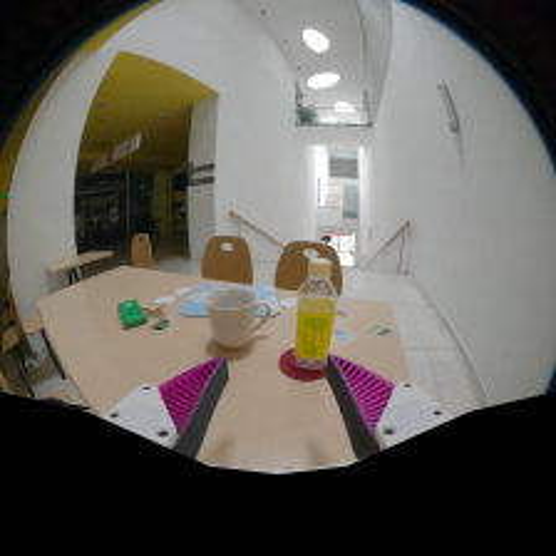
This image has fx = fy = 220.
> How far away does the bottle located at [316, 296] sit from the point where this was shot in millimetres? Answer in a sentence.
The distance from the camera to the bottle located at [316, 296] comes out to 289 mm.
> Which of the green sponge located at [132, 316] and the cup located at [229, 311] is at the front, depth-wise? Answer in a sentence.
Looking at the green sponge located at [132, 316] and the cup located at [229, 311], the camera sits closer to the cup.
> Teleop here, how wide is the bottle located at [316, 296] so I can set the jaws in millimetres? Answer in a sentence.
Side to side, the width of the bottle located at [316, 296] is about 49 mm.
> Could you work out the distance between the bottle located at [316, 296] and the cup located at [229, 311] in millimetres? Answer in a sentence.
The straight-line distance between the bottle located at [316, 296] and the cup located at [229, 311] is 140 mm.
